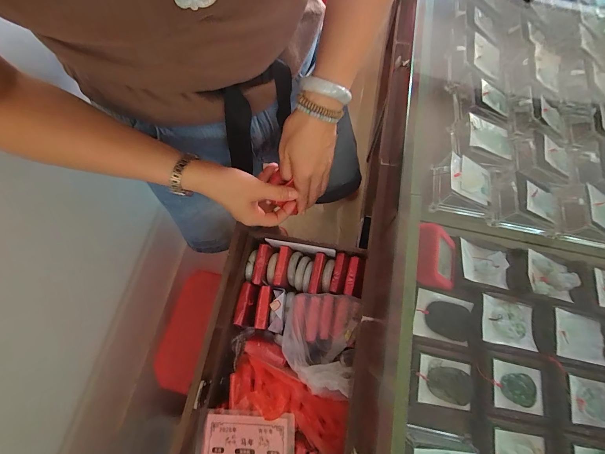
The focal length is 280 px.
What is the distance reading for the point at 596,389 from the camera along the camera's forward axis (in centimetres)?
31.8

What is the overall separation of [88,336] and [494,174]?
2.518 feet

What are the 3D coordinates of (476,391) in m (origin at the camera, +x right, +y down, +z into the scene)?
(0.196, 0.185, 0.313)

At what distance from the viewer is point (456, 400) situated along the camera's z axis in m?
0.309

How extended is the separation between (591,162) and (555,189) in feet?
0.262

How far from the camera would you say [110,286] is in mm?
583

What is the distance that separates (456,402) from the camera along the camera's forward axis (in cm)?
30.8

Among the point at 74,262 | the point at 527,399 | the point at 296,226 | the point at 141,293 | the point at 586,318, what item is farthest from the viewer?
the point at 296,226

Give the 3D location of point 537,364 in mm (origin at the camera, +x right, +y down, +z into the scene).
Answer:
(277, 162, 327)

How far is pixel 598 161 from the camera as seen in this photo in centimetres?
39.7

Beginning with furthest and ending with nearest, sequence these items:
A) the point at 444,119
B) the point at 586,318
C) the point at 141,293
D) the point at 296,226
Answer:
1. the point at 296,226
2. the point at 141,293
3. the point at 444,119
4. the point at 586,318

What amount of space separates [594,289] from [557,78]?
363mm

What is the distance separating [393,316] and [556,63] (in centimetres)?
53.8

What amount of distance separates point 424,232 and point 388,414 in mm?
184

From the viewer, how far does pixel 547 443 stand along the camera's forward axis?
30.6 cm

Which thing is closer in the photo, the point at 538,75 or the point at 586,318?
the point at 586,318

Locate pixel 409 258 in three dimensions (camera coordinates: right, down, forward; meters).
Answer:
(0.116, 0.034, 0.302)

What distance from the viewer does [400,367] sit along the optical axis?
0.268 m

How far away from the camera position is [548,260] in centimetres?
36.7

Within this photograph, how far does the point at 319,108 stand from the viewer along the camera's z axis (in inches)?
13.09

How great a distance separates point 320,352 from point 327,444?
132mm

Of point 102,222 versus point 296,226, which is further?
point 296,226

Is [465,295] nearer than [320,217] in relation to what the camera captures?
Yes
